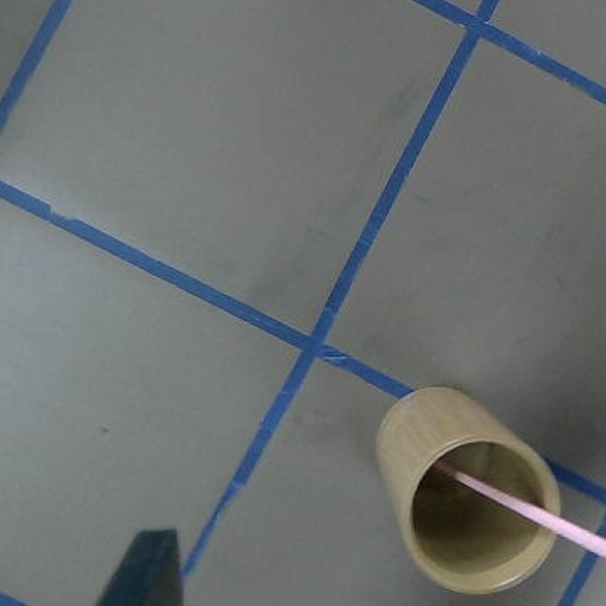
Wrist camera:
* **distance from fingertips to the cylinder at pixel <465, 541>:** 31 cm.
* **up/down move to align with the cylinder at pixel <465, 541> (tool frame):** 13 cm down.
